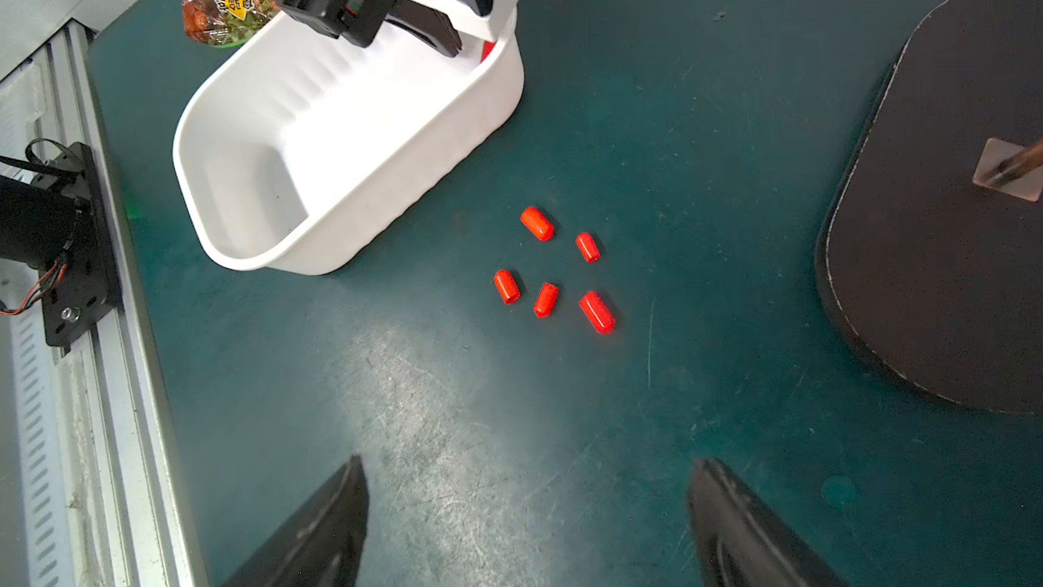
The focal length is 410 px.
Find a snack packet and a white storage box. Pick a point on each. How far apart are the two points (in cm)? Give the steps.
Snack packet: pixel (229, 6), depth ≈ 36.4 cm
White storage box: pixel (322, 130), depth ≈ 35.7 cm
Offset in the image plane ≈ 13.7 cm
Depth offset = 36.4 − 35.7 = 0.7 cm
Total distance = √(offset in the image plane² + depth offset²) = √(13.7² + 0.7²) = 13.7 cm
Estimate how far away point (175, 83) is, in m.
0.440
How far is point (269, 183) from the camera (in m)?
0.351
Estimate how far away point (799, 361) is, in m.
0.219
